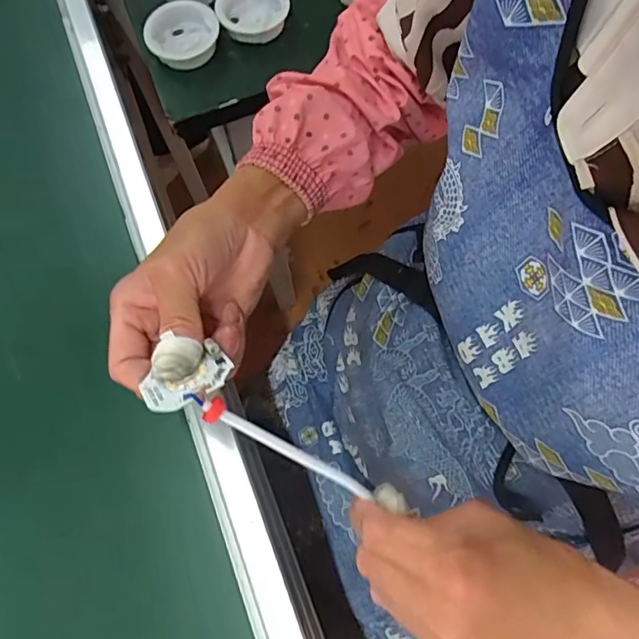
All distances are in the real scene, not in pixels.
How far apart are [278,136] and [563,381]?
23.8 centimetres

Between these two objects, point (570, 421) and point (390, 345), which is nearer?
point (570, 421)

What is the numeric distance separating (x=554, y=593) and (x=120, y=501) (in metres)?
0.382

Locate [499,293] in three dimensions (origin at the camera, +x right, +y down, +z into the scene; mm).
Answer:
(107, -16, 313)

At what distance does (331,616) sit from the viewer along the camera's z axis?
1.698 feet

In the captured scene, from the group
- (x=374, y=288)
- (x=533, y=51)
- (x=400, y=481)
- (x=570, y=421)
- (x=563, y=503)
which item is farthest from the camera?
(x=374, y=288)

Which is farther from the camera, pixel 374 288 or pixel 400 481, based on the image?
pixel 374 288

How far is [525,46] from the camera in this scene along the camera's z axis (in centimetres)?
24.9

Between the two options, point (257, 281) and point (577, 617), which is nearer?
point (577, 617)

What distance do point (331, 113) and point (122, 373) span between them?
223 mm

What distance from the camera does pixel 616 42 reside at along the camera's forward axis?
0.198m

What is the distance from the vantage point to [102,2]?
1.798 ft

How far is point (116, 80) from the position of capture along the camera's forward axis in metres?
0.606

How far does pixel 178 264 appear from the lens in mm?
279

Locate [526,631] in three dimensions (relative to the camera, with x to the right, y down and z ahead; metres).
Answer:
(0.093, 0.141, 0.243)

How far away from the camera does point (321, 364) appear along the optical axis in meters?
0.546

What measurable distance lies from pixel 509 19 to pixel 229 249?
7.27 inches

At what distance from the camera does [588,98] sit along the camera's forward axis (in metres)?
0.212

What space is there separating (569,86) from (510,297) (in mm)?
118

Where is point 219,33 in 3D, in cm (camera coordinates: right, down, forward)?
(-9.7, -27.6, 49.8)

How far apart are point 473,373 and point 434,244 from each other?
0.089 m

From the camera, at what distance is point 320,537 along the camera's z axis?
54.7cm

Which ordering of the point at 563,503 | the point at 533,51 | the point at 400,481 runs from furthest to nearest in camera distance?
1. the point at 400,481
2. the point at 563,503
3. the point at 533,51
